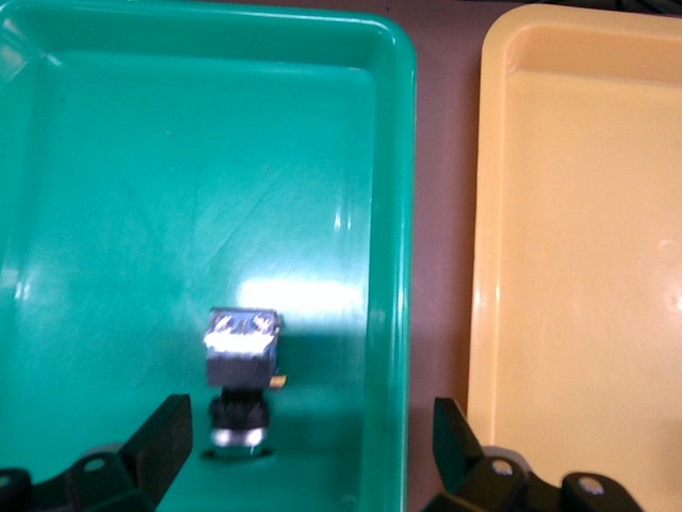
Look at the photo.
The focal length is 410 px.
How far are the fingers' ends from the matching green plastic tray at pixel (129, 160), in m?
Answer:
0.187 meters
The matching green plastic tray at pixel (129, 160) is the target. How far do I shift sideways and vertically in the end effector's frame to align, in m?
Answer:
left: 0.117 meters / up: 0.108 meters
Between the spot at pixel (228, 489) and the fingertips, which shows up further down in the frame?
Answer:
the spot at pixel (228, 489)
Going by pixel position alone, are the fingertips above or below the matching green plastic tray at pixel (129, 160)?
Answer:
below
